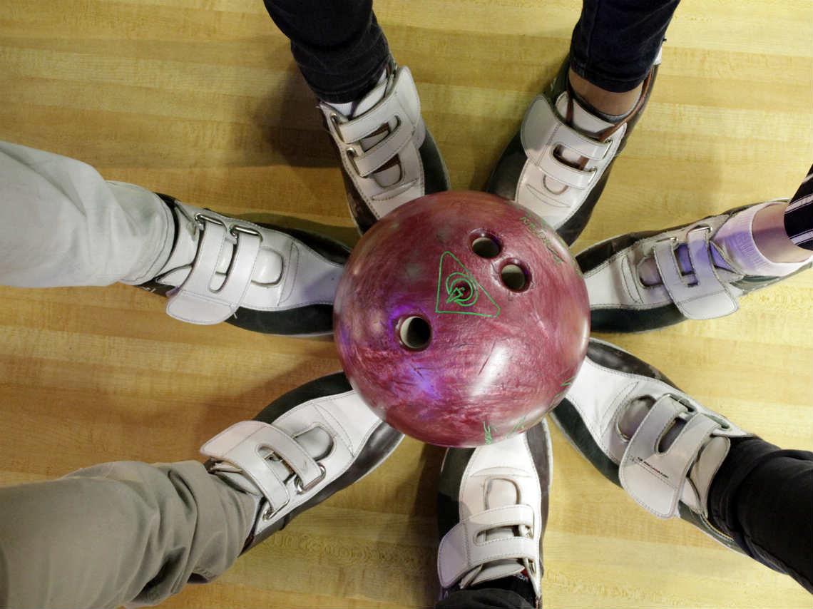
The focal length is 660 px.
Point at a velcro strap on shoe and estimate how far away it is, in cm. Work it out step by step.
Location: (255, 464)
Edge pixels: (216, 435), (317, 480)
Size in pixels = √((317 - 216)² + (480 - 435)²) = 111 px
Real size ≈ 11.6 cm
Distance = focal length × real size / size in pixels = 660 × 11.6 / 111 = 69.0 cm
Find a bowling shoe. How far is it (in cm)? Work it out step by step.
Location: (645, 434)
Edge pixels: (580, 369), (739, 550)
Size in pixels = √((739 - 580)² + (550 - 369)²) = 241 px
Real size ≈ 25.4 cm
Distance = focal length × real size / size in pixels = 660 × 25.4 / 241 = 69.6 cm
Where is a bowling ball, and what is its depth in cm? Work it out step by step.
Location: (460, 319)
Edge pixels: (413, 202), (509, 436)
Size in pixels = √((509 - 413)² + (436 - 202)²) = 253 px
Real size ≈ 19.6 cm
Distance = focal length × real size / size in pixels = 660 × 19.6 / 253 = 51.1 cm
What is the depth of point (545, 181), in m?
0.717
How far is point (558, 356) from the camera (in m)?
0.514
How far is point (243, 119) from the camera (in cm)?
83.4
